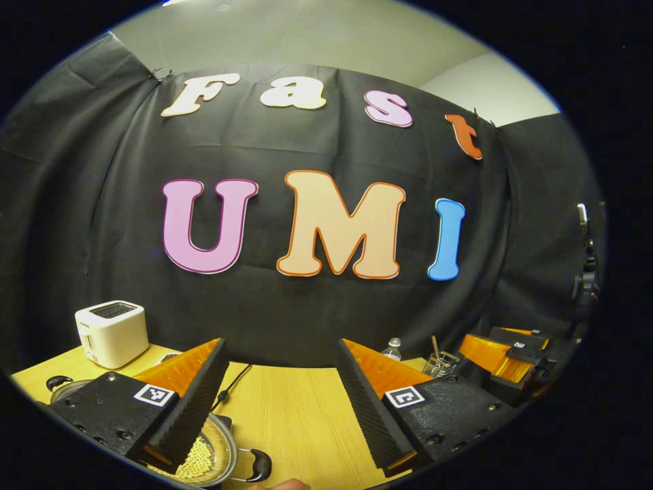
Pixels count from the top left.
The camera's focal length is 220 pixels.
Operator: From the camera's point of view, which is nearer: point [386, 103] or point [398, 394]? Reply in plain English.
Robot: Measured from the camera, the closer of point [386, 103] and point [398, 394] is point [398, 394].
Operator: At what distance from the camera does point [247, 214] appear? Measure in centimeters. Round it. Reply in plain English.
Robot: The scene depth at point [247, 214] is 52cm.
Operator: Find which of point [228, 143] and point [385, 139] lies farther from the camera. Reply in plain English.
Robot: Between point [228, 143] and point [385, 139], the greater distance from the camera belongs to point [385, 139].
Operator: Find the distance between point [269, 385] and the camera. Measure in centimeters. Round it. Reply in plain English.
Robot: The z-distance from the camera to point [269, 385] is 43cm.
Operator: If I drew a straight line from point [385, 139] to point [398, 394], how long would it be? Measure in centimeters. Round it. Reply in plain English.
Robot: The vector from point [385, 139] to point [398, 394] has a length of 72cm.
Operator: depth from camera for point [183, 211]
Measure in centimeters. Round it. Reply in plain English.
Robot: Relative to the camera, point [183, 211] sits at a depth of 49cm.
